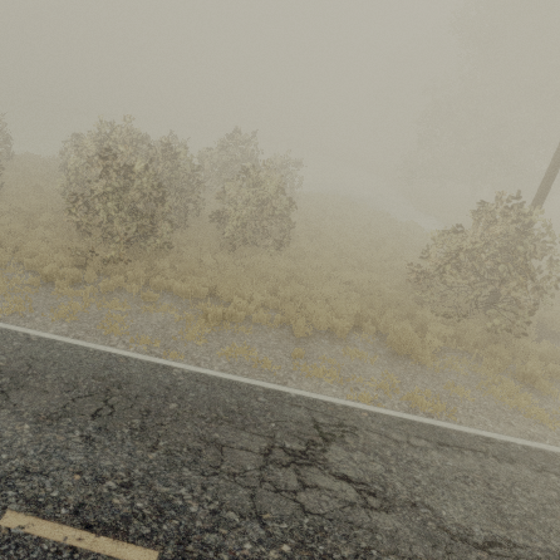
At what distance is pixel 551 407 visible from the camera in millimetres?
8909

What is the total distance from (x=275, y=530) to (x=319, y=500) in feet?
2.58

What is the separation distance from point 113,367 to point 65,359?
863mm

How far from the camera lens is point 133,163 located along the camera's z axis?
38.3ft

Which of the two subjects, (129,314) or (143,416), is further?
(129,314)

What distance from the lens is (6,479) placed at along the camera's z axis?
429cm

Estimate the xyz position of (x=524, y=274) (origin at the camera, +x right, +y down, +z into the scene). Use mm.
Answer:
(6433, -82, 11646)

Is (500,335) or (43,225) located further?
(43,225)

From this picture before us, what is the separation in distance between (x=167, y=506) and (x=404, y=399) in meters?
5.12

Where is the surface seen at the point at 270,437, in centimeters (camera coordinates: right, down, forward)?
(-16, 242, 598)

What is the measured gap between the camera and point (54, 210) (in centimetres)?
1423

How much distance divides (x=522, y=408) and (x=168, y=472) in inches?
288

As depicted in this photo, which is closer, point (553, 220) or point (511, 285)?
point (511, 285)

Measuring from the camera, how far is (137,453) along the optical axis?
509 centimetres

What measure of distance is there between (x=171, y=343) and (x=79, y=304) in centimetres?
264

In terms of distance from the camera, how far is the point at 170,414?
19.5 ft

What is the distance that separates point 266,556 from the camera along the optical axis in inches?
166

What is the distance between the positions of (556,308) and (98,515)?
14925 mm

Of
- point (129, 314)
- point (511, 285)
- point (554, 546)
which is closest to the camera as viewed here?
point (554, 546)

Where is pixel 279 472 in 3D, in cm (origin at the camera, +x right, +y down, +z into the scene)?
(-2, 266, 535)

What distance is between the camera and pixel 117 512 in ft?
13.9

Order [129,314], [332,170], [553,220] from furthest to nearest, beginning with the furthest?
[332,170] > [553,220] > [129,314]
